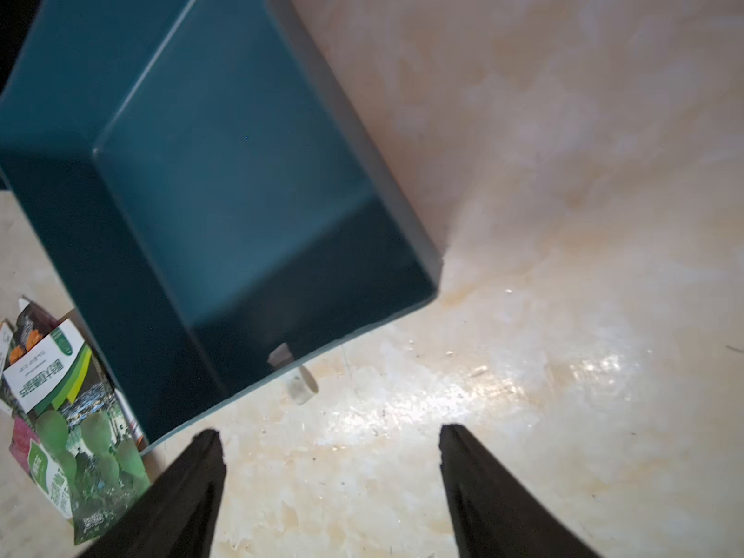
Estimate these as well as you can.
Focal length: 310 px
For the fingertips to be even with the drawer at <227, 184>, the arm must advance 135 millimeters.
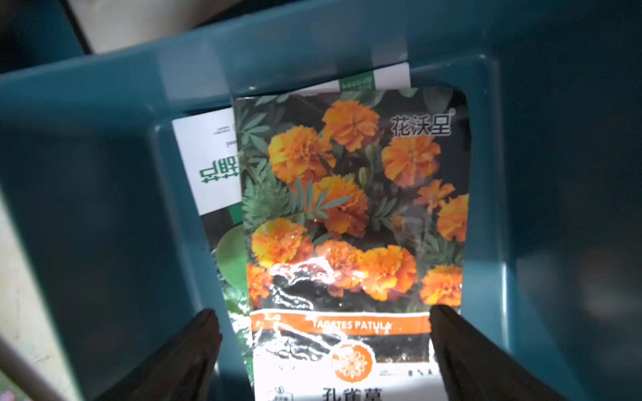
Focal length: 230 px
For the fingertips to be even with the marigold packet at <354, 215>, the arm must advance 34 millimeters.
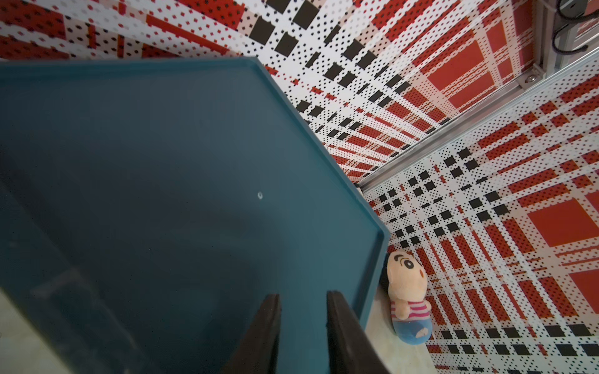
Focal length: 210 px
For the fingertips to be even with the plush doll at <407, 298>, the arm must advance 230 millimeters.
